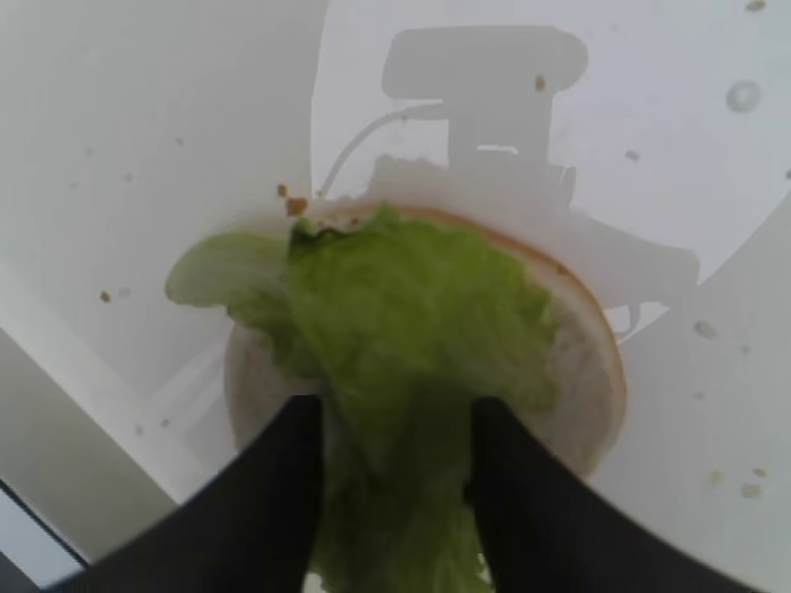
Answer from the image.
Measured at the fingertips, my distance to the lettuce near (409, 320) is 1.1 inches.
